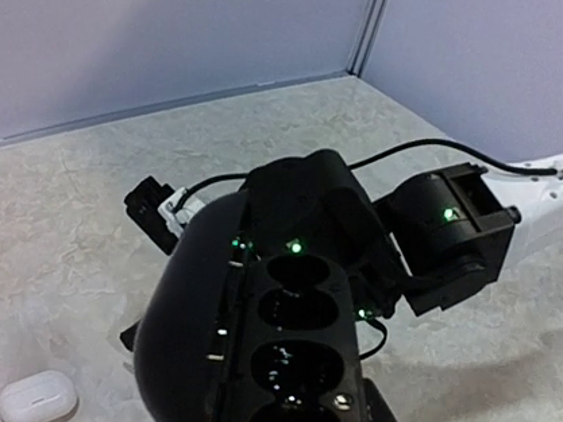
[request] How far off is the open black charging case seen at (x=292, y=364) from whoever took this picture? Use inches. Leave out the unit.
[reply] 3.0
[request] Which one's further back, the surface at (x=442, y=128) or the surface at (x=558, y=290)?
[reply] surface at (x=442, y=128)
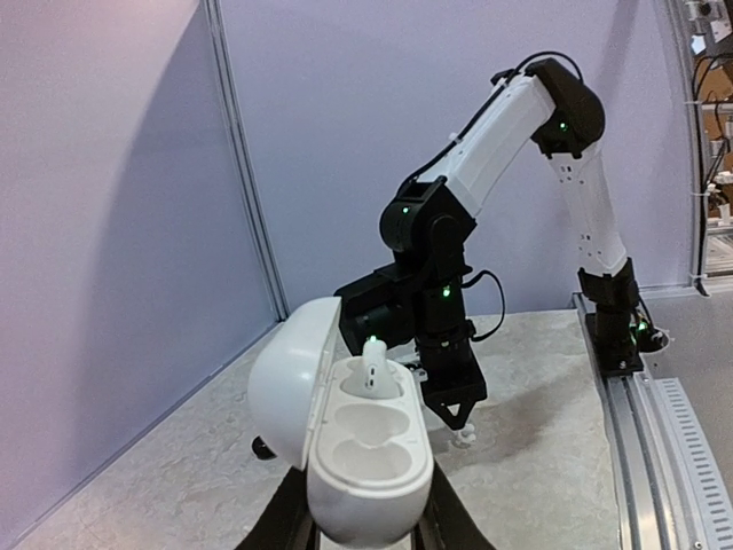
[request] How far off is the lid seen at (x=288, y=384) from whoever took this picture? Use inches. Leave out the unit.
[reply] 3.0
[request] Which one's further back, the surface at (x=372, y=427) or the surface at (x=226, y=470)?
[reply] surface at (x=226, y=470)
